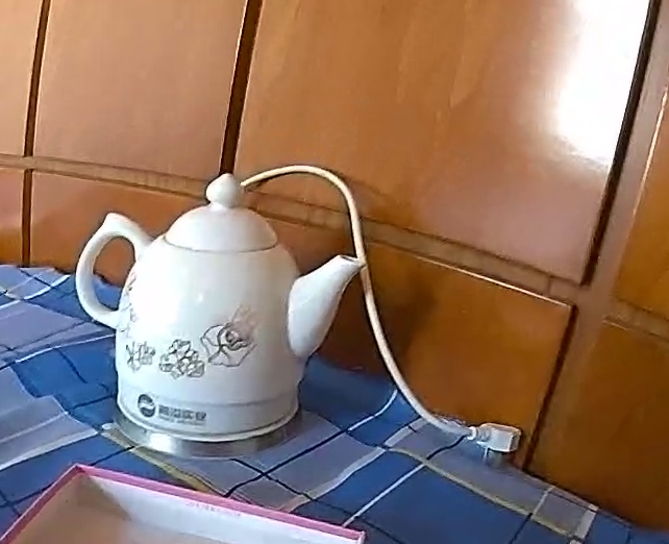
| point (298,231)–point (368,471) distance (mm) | 263 |
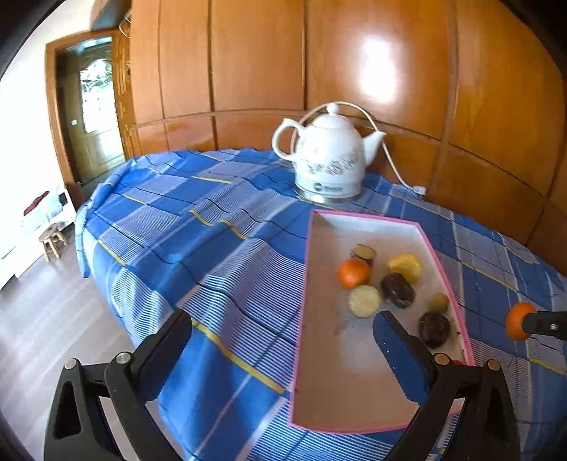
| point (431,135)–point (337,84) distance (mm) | 273 |
